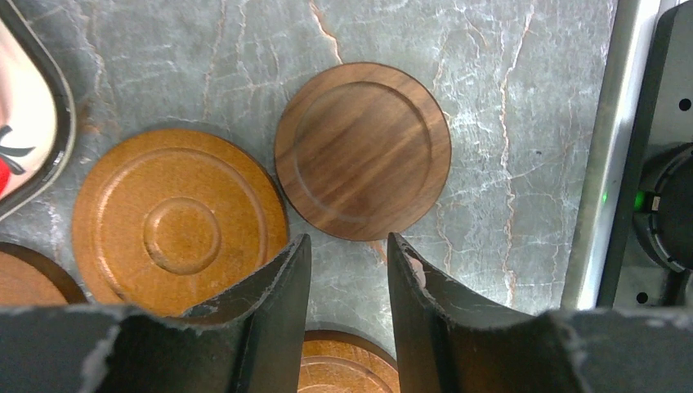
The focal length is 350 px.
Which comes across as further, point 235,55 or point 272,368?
point 235,55

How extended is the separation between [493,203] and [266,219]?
0.390 feet

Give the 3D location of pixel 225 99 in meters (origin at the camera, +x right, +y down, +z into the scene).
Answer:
(-0.065, -0.051, 0.182)

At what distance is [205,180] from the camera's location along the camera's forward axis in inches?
6.97

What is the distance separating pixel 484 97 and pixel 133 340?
18.6 cm

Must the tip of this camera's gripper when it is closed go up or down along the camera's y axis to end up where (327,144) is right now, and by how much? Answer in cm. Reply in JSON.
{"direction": "up", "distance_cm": 4.5}

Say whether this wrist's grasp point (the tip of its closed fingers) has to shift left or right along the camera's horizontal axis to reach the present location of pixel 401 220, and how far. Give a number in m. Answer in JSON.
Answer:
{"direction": "right", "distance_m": 0.028}

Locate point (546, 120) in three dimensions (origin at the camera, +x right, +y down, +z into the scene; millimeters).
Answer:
(102, -40, 184)

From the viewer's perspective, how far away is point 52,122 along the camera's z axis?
6.91 inches

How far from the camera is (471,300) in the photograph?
81 mm

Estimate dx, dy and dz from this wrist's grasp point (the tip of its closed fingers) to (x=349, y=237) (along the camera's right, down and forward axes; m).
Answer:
(0.001, 0.002, 0.035)

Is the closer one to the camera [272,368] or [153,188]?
[272,368]

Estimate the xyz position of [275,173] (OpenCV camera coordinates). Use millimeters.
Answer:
(-40, -13, 186)

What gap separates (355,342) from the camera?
0.19 m

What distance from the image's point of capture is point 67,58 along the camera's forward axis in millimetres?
179

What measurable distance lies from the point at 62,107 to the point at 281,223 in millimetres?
117

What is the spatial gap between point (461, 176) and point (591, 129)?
0.07 metres

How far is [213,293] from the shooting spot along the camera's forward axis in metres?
0.18

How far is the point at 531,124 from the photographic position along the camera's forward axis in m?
0.18

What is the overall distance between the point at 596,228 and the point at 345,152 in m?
0.14

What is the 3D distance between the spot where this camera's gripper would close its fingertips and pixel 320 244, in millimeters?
43

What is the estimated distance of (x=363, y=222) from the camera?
0.18 meters

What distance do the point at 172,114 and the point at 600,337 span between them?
0.649ft

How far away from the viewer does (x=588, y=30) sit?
0.591 ft
